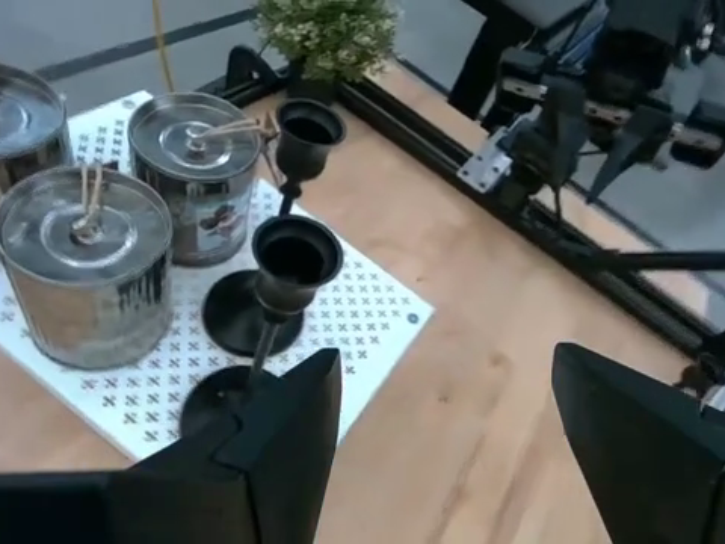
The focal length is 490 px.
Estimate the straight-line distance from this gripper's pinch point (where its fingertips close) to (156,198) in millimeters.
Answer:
211

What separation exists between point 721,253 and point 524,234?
0.253m

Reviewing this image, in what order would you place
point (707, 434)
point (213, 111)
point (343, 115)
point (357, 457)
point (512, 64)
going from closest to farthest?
1. point (707, 434)
2. point (213, 111)
3. point (512, 64)
4. point (357, 457)
5. point (343, 115)

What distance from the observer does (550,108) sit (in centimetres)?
38.3

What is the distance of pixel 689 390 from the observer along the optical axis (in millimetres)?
634

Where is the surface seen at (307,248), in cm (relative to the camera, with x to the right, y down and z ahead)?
(-2.0, -0.9, 18.3)

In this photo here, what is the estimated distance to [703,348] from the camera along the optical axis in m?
0.666

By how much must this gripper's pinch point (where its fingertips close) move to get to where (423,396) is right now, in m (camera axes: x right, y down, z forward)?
(0.047, 0.110, 0.400)

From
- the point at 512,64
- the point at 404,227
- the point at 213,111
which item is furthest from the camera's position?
the point at 404,227

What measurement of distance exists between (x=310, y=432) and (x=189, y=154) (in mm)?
248

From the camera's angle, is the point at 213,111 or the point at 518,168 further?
the point at 518,168

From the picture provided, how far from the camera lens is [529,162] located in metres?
0.651

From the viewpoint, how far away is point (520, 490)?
1.561 feet

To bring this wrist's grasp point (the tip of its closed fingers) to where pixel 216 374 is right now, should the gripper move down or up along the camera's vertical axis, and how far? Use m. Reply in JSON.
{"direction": "down", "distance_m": 0.042}

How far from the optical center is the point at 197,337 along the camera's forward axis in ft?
1.064

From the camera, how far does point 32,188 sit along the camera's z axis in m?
0.247

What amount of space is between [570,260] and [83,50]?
178.2 centimetres

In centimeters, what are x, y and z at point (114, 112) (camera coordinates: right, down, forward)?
(-20.4, -13.1, 41.7)

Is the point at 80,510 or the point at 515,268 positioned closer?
the point at 80,510

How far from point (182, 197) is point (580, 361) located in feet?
0.851

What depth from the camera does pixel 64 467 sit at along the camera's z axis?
38.3cm

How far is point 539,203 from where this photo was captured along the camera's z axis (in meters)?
0.736

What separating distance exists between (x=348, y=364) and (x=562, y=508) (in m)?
0.308

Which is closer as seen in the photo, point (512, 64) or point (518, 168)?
point (512, 64)

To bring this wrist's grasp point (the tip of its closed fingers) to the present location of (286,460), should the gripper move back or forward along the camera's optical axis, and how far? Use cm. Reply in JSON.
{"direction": "back", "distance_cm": 3.7}

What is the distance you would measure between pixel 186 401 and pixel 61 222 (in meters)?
0.117

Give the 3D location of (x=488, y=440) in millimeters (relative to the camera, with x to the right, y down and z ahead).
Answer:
(132, 176, 500)
